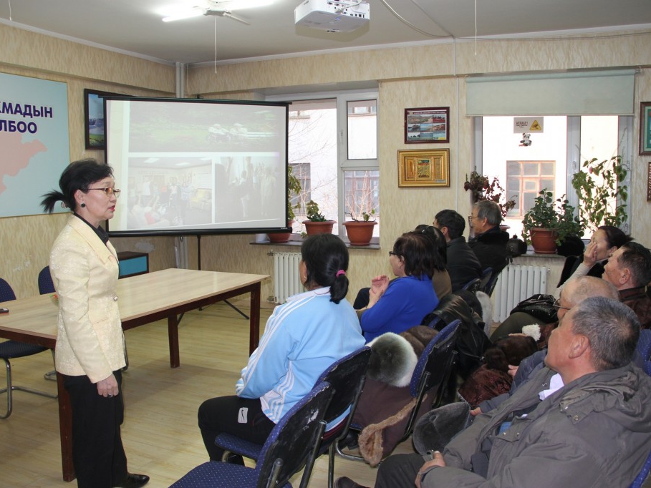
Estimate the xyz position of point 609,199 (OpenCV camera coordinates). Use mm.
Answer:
(2593, -408, 5249)

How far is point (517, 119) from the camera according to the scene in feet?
18.3

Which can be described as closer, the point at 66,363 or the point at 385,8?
the point at 66,363

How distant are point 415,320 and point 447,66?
331 cm

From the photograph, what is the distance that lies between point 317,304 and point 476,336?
1261 millimetres

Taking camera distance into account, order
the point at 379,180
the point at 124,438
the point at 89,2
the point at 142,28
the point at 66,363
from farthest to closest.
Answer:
the point at 379,180, the point at 142,28, the point at 89,2, the point at 124,438, the point at 66,363

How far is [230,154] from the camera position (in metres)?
5.89

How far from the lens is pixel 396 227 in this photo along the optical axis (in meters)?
5.90

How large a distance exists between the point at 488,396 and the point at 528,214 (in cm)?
312

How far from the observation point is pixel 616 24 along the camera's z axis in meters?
4.81

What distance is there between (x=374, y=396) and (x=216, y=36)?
3966 mm

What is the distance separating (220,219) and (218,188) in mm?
316

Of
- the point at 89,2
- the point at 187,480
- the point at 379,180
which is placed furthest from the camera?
the point at 379,180

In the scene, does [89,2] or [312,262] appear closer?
[312,262]

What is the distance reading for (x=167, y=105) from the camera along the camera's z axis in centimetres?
559

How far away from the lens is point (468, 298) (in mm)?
3298

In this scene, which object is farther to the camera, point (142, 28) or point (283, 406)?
point (142, 28)

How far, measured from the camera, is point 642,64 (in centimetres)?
482

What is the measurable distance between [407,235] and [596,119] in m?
3.22

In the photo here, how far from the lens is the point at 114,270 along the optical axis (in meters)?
2.36

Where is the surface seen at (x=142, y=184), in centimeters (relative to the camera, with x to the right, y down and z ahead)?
(-175, -57, 559)

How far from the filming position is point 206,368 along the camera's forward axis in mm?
4460

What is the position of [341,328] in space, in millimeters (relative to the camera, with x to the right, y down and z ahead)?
(59, 318, 2175)
